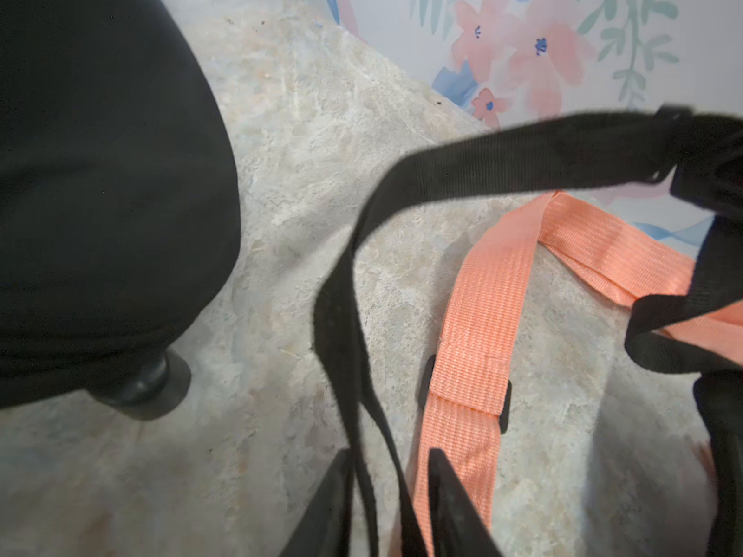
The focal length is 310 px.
- Would you say the hanging black bag near (72, 192) is left or right of the gripper?
- Left
- Should the hand be moved left or right to match up with the peach strap near (477, 309)?
- Right
- How far away does the hanging black bag near (72, 192) sit from the point where this was shot, in millimetres?
- 124 mm
